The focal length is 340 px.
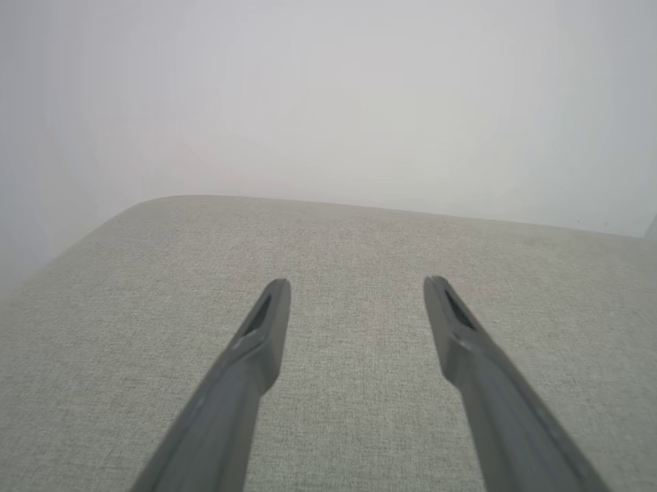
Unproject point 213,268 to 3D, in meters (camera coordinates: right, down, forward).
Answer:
(-0.119, 0.022, 0.363)

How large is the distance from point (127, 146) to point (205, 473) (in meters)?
0.758

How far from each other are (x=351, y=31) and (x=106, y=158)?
0.532m

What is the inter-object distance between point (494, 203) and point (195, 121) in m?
0.632

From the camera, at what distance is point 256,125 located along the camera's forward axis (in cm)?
64.2

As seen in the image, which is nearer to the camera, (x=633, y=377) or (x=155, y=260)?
(x=633, y=377)

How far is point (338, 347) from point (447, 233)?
9.84 inches

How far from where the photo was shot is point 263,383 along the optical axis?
0.083 meters

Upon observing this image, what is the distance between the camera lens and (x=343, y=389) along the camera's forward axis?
241mm

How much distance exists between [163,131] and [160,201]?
208mm

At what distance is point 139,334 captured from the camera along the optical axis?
0.286 m

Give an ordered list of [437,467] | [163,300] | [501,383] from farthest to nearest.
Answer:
[163,300] > [437,467] > [501,383]

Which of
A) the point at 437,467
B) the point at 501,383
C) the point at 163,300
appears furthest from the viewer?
the point at 163,300

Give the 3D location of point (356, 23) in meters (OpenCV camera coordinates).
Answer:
(0.045, -0.365, 0.531)

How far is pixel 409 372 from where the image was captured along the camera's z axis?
251mm

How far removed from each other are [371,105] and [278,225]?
1.050 feet

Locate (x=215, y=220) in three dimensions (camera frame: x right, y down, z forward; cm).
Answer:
(-15.1, -3.5, 46.6)

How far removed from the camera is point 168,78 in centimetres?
60.8

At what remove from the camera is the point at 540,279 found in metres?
0.352

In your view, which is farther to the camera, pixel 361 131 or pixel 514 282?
pixel 361 131

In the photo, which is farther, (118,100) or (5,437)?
(118,100)

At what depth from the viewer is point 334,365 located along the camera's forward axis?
10.08 inches

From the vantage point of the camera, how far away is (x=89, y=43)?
1.895 ft
